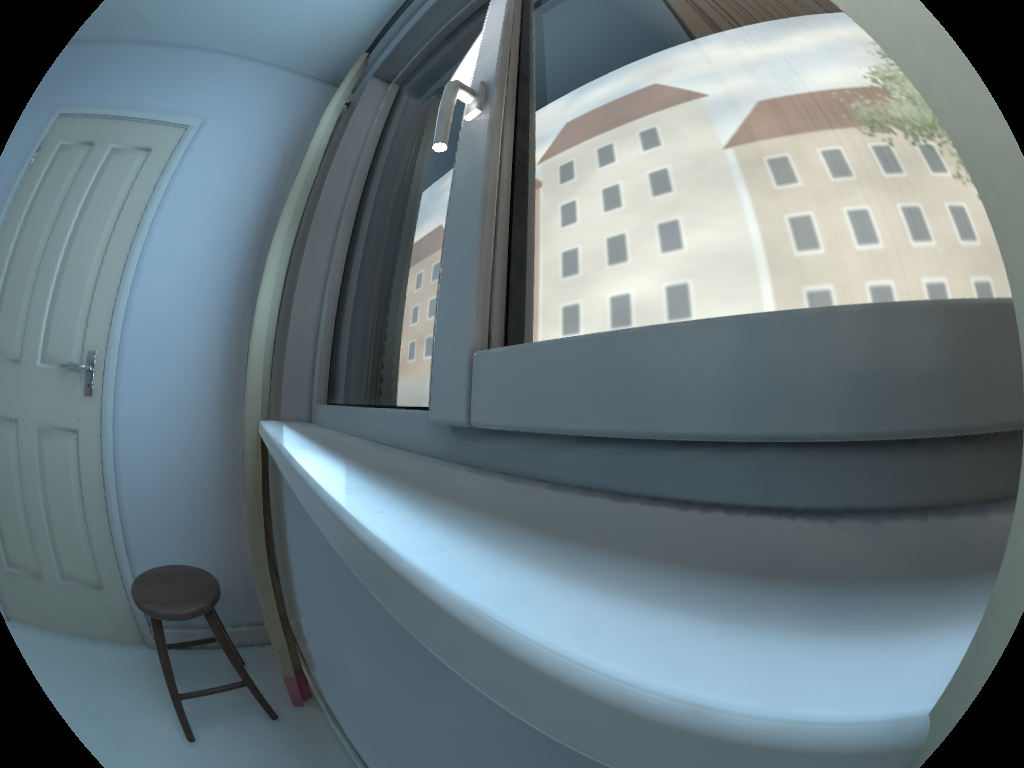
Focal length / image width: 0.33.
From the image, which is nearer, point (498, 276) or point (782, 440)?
point (782, 440)

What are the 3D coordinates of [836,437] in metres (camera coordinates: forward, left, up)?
(0.097, -0.141, -0.023)

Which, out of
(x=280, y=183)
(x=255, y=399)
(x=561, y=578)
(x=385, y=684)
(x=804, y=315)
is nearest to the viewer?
(x=561, y=578)

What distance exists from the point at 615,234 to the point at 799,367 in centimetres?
227.2

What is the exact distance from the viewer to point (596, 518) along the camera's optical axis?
0.150m

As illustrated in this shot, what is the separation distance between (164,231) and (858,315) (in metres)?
1.551

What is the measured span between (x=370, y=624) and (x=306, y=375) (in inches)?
27.14

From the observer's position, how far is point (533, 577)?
8.9 centimetres

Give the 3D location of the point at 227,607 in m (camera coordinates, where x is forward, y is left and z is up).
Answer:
(0.726, 1.047, -0.822)

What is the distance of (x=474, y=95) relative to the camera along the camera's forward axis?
0.310 meters

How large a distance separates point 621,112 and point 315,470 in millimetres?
3100

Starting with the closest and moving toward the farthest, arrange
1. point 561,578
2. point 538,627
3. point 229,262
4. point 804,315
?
point 538,627, point 561,578, point 804,315, point 229,262

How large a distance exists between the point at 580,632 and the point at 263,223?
144.1 centimetres

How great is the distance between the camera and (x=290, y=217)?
677 mm

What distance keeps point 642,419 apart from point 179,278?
1.367 metres

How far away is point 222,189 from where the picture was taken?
77.7cm

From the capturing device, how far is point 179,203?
65.7cm

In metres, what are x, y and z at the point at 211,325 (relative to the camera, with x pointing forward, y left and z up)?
(0.812, 1.019, 0.198)

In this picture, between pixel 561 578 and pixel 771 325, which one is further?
pixel 771 325

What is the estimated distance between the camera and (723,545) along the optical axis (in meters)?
0.101

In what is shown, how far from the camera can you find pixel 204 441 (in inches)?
30.85

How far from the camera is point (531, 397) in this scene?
0.733ft

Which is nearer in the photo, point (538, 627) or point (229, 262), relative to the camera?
point (538, 627)
